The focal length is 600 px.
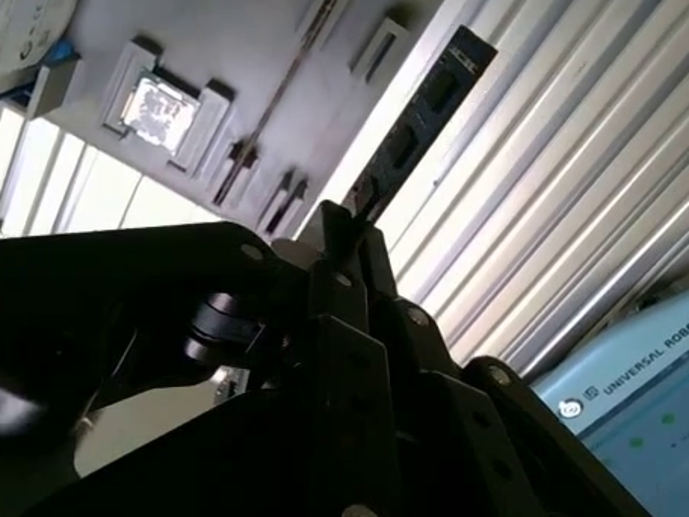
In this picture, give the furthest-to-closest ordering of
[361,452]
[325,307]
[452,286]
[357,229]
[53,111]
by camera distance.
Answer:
[452,286] > [53,111] > [357,229] > [325,307] > [361,452]

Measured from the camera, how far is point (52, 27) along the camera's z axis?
1.005ft

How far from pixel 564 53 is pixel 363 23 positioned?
0.113 meters

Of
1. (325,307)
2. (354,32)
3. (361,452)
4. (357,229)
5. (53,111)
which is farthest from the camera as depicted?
(53,111)

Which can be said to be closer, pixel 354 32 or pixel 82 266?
pixel 82 266

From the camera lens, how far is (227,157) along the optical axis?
36.0 centimetres

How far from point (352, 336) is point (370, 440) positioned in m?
0.024

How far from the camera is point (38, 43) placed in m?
0.301

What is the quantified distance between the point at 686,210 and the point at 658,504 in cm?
22.8

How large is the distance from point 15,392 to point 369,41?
303mm

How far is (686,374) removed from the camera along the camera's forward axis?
39.5 centimetres

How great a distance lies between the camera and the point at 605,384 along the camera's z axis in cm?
39.7

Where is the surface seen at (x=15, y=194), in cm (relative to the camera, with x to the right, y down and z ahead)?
(-21.8, -4.3, 38.4)

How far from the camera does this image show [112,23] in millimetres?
328

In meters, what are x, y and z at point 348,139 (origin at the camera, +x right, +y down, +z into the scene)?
(0.002, -0.071, 0.359)

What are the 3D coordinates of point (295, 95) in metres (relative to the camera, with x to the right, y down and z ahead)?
(-0.029, -0.094, 0.345)

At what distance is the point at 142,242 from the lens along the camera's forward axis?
95 millimetres

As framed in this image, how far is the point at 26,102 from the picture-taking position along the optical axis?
0.319 meters

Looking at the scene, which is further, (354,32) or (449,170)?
(449,170)

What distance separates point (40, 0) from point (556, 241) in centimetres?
32.5

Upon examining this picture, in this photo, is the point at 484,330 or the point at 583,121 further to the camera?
the point at 484,330

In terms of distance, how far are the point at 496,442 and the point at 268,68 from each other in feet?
0.958

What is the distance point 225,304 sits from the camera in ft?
0.329
